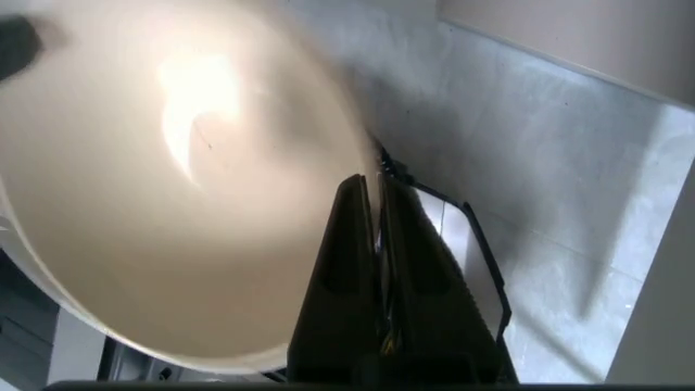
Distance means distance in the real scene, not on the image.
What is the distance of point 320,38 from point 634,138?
0.523 metres

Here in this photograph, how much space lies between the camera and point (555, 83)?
0.533 meters

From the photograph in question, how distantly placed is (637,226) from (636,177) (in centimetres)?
8.3

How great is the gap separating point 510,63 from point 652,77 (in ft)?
0.600

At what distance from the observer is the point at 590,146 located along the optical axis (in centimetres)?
54.3

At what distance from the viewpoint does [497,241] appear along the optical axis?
63.8 cm

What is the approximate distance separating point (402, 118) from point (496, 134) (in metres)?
0.159

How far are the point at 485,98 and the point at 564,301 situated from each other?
1.272 ft

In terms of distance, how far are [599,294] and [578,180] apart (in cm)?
21.2

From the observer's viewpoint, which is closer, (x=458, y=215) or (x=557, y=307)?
(x=458, y=215)

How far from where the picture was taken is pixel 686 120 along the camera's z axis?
506 millimetres

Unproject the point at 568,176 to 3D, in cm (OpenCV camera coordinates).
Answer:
(35.9, -3.0, 56.8)

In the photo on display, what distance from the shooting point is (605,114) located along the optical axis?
1.718 feet

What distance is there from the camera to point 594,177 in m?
0.557

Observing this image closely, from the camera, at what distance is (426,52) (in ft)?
1.902

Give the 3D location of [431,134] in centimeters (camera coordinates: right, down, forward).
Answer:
(15.0, -10.6, 62.0)

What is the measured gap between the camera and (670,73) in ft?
1.311

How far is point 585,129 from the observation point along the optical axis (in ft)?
1.762

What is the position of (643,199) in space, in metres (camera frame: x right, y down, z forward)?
(0.465, 0.007, 0.548)

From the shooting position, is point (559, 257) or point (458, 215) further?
point (559, 257)
